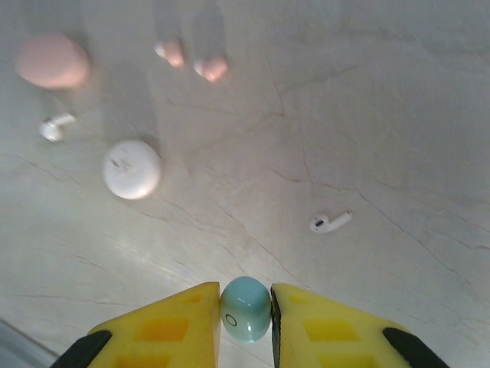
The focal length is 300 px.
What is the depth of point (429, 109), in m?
0.222
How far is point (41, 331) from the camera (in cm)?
27.9
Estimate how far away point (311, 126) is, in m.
0.237
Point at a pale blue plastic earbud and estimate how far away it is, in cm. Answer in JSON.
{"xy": [246, 298], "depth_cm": 8.7}
